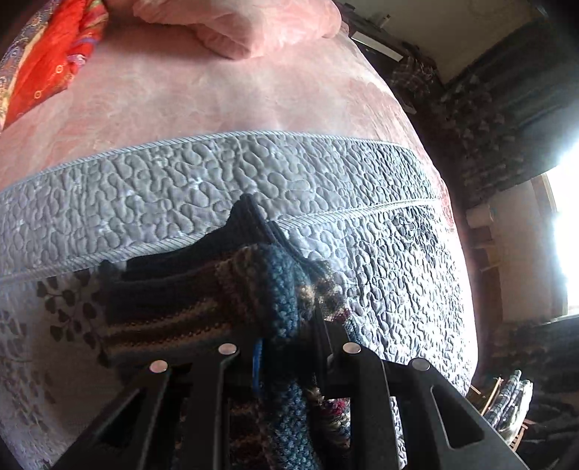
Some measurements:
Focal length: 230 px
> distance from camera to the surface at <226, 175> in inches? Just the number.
11.9
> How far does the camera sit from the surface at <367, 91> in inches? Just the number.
21.3
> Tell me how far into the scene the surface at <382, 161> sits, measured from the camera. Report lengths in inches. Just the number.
17.7
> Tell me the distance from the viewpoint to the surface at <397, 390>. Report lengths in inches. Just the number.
2.4
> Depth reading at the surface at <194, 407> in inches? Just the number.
1.8
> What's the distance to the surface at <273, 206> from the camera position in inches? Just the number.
12.5
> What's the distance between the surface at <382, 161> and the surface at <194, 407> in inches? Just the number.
20.1
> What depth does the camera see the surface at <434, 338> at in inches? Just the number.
15.5
